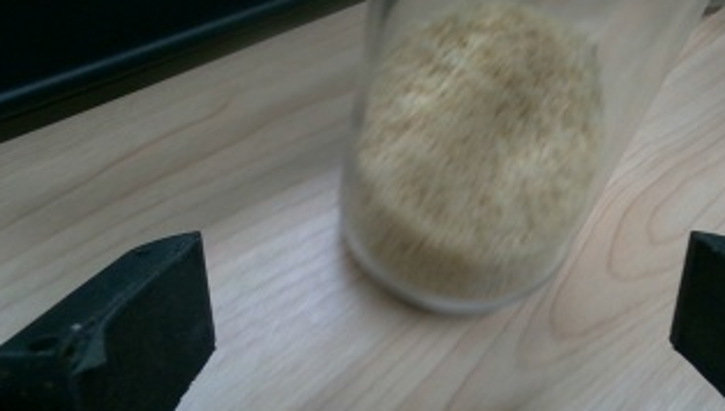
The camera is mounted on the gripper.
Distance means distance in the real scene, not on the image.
Prompt: How much is the distance from the spot at (689,155) to the spot at (264,354)?
Response: 16 cm

Prompt: what is distance of the spot at (264,354) to the camera
Response: 13 cm

Prompt: Between the spot at (564,368) and the spot at (319,75), which is nearer the lens?
Response: the spot at (564,368)

Prompt: Measure how far the spot at (322,382) and the spot at (282,227) are from each other.
Response: 5 cm

